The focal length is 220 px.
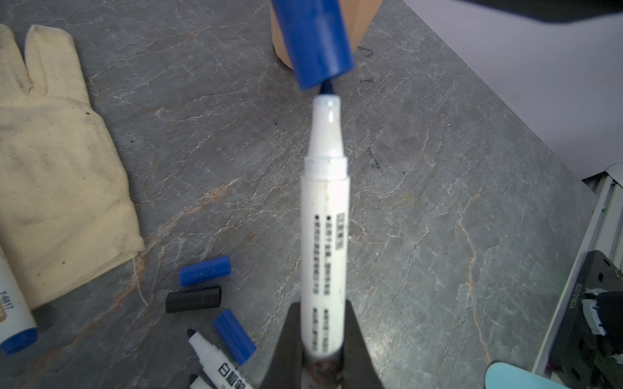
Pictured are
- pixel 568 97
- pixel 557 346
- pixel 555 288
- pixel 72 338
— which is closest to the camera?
pixel 72 338

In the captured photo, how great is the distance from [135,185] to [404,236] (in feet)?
0.841

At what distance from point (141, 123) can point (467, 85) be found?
1.662 feet

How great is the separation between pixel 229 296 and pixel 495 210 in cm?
33.1

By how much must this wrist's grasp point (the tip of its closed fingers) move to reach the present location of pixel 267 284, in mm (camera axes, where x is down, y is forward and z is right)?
(21, 87, -39)

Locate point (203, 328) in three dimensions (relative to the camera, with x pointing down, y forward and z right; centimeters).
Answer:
(9.3, 15.9, -8.1)

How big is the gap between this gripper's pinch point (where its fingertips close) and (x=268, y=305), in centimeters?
9.6

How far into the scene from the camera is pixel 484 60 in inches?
17.06

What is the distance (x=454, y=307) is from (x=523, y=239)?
0.154 meters

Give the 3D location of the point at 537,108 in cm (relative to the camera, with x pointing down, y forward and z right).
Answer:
(-14.7, 41.2, 41.7)

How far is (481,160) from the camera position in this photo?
32.6 cm

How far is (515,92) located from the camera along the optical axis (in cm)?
42.0

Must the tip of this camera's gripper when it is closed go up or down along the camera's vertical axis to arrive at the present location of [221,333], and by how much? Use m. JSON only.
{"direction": "down", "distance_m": 0.041}

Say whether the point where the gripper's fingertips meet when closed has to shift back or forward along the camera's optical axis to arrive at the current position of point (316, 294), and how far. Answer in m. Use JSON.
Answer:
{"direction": "back", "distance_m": 0.035}

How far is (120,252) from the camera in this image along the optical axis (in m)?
0.150

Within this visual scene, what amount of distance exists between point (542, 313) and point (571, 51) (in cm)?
40.4

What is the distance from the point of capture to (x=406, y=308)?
0.670 ft

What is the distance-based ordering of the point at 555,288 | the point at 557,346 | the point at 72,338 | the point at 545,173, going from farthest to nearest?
the point at 545,173 > the point at 555,288 > the point at 557,346 > the point at 72,338

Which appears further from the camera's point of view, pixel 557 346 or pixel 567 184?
pixel 567 184

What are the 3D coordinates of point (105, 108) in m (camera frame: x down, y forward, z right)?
(-0.072, 0.204, -0.197)

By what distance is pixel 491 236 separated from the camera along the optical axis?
26.9cm

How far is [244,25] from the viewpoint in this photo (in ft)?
1.003

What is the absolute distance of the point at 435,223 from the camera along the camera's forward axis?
254mm

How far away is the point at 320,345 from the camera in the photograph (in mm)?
61

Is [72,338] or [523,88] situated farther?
[523,88]

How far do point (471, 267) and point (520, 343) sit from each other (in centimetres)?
7.7
